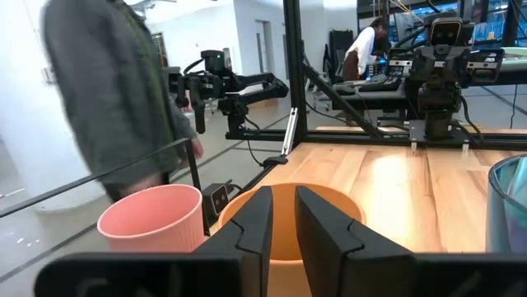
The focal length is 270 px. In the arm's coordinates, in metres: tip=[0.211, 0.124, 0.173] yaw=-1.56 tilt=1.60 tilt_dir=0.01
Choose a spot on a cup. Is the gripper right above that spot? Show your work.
Cup: pixel (151, 223)
Going straight down, the gripper lands: below the picture
Gap right in the picture ≈ -0.122 m
Gap up in the picture ≈ 0.113 m
Picture right, in the arm's axes = (cos(yaw), sin(yaw)) = (cos(-1.56), sin(-1.56)) = (0.011, -1.000)
Picture up, in the arm's axes = (-sin(yaw), cos(yaw)) = (1.000, 0.011)
Move = gap right × picture right + gap up × picture up = -0.122 × (0.011, -1.000) + 0.113 × (1.000, 0.011) = (0.112, 0.123) m
Goal = tip + move = (0.211, 0.124) + (0.112, 0.123) = (0.323, 0.247) m
Distance to move = √(0.112² + 0.123²) = 0.166 m
Lined up (within 0.02 m)? 0.166 ≥ 0.02, so no
